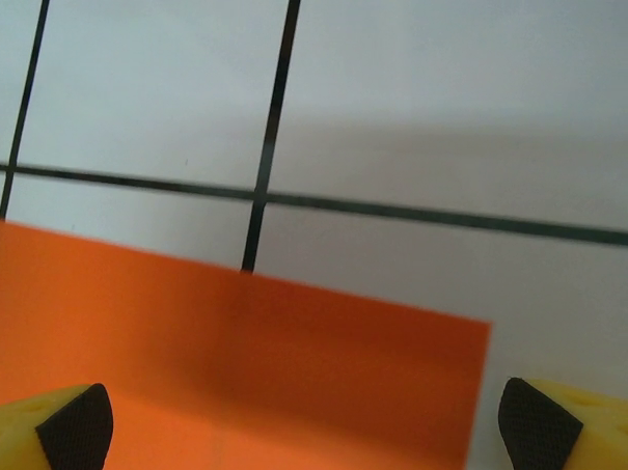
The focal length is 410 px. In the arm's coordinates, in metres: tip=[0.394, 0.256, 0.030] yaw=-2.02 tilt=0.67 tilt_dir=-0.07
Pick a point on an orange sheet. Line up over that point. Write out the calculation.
Orange sheet: pixel (255, 386)
Where the gripper would land: (322, 391)
Gap right in the image ≈ -0.019 m
Gap up in the image ≈ 0.001 m
Image right, in the arm's axes = (cos(yaw), sin(yaw)) = (cos(-2.02), sin(-2.02)) = (-0.434, -0.901)
Image up, in the arm's axes = (-sin(yaw), cos(yaw)) = (0.901, -0.434)
Move = gap right · image right + gap up · image up = -0.019 · (-0.434, -0.901) + 0.001 · (0.901, -0.434) = (0.009, 0.017) m
Target = tip + move = (0.394, 0.256) + (0.009, 0.017) = (0.403, 0.273) m
Distance to move = √(0.009² + 0.017²) = 0.019 m
Lined up before the move (within 0.02 m)? 0.019 < 0.02, so yes
